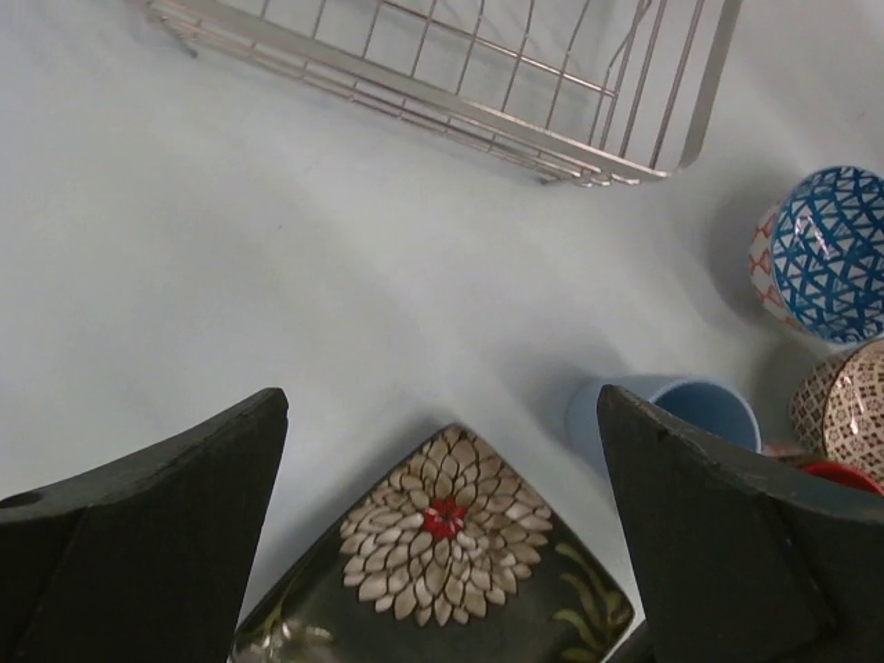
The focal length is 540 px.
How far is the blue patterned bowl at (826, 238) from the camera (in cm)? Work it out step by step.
True size ~ 11.2 cm
Edge pixels: (827, 169), (827, 340)
Size in the image = 340 - 169 = 171 px
Depth = focal length * true size / size in the image = 540 * 11.2 / 171 = 35.4 cm
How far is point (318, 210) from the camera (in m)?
0.33
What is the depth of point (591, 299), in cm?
37.2
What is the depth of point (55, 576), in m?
0.06
